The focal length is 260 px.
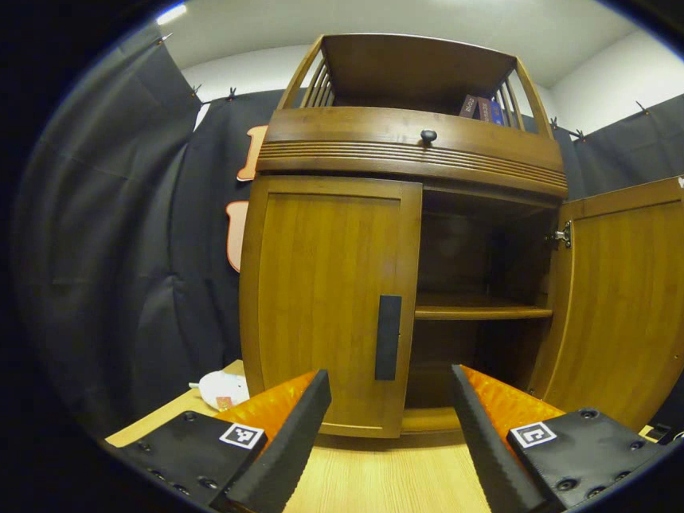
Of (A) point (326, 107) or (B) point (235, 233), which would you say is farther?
(B) point (235, 233)

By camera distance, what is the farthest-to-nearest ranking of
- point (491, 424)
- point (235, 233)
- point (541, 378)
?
point (235, 233) > point (541, 378) > point (491, 424)

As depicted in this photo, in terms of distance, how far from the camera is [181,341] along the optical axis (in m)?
0.883

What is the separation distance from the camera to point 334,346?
399 millimetres

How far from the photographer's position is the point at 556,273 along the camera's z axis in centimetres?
34.6

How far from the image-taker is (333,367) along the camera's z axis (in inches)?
15.68

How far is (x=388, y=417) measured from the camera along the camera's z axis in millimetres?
384

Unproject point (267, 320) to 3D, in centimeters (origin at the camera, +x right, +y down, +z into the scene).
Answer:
(-13.1, 12.2, 41.0)

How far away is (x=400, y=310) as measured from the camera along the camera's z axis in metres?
0.360

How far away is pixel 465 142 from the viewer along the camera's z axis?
371 millimetres

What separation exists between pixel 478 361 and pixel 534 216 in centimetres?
53.5

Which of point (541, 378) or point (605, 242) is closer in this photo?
point (605, 242)

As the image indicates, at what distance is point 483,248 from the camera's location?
2.266 feet

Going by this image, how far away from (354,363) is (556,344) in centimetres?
37.1

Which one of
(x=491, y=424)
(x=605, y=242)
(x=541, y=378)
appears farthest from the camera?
(x=541, y=378)

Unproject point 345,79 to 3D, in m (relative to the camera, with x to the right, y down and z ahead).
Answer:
(-0.025, -0.726, 0.715)

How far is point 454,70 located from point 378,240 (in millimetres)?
756

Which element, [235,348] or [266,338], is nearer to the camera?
[266,338]

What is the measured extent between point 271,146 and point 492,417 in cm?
49.7

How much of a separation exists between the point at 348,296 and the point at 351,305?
0.055 ft

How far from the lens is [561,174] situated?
0.336 meters

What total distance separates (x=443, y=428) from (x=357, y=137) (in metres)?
0.665

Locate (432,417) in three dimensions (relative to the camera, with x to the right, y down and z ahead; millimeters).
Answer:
(176, 398, 423)
